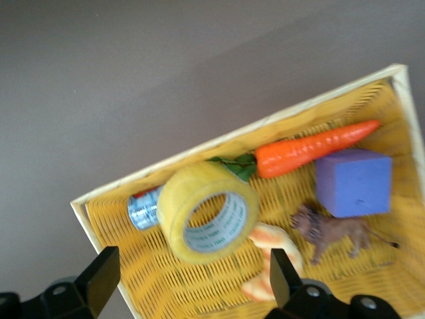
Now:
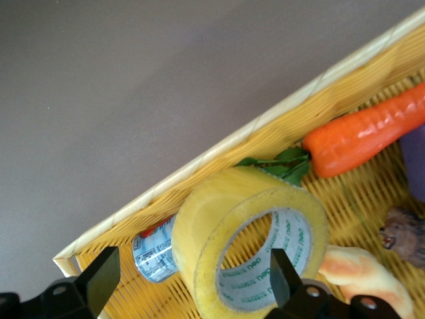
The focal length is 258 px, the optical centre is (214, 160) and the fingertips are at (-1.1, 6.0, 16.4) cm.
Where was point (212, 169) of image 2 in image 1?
[192, 160]
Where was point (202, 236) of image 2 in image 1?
[180, 201]
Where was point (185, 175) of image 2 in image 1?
[174, 162]
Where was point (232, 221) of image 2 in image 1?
[199, 195]
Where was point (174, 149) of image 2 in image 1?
[166, 140]
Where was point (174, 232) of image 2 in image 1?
[160, 197]
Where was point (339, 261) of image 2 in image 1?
[263, 232]
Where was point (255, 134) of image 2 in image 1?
[223, 144]
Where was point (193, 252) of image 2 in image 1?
[171, 210]
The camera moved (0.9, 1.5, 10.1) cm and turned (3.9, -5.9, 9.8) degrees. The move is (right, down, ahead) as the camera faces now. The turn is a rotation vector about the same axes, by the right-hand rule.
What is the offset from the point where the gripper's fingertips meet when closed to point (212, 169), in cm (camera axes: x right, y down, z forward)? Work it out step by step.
Same point in image 1: (192, 160)
Lens distortion: small
With the camera's turn undone = (192, 160) rotated by (-3.9, 5.9, -9.8) degrees = (220, 179)
Shift in y = 179 - 169 = 10 px
Pixels from centre = 179 - 160 = 19 px
Depth = (focal length × move down - pixels from centre × move ahead) / shift = (258 × 1.5 - 19 × 10.1) / 10 = (387 - 191.9) / 10 = 195.1 / 10 = 19.5 cm
Right of the camera = (x - centre x) × depth / focal length = (212 - 214) × 19.5 / 258 = -0.2 cm
Down from the camera = (y - centre y) × depth / focal length = (169 - 160) × 19.5 / 258 = 0.7 cm
From the fingertips = (right, down, depth) - fingertips = (-0.2, 0.7, 19.5) - (-1.1, 6.0, 16.4) = (0.9, -5.3, 3.1) cm
Between the fingers? no
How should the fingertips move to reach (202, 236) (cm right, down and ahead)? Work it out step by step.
Same point in image 1: (180, 201)
Lens distortion: small, but the point shifts too little to triangulate reliably
Depth by eye ≈ 15.8 cm
Right of the camera = (x - centre x) × depth / focal length = (202 - 214) × 15.8 / 258 = -0.7 cm
Down from the camera = (y - centre y) × depth / focal length = (236 - 160) × 15.8 / 258 = 4.7 cm
From the fingertips = (right, down, depth) - fingertips = (-0.7, 4.7, 15.8) - (-1.1, 6.0, 16.4) = (0.4, -1.3, -0.6) cm
Between the fingers? maybe
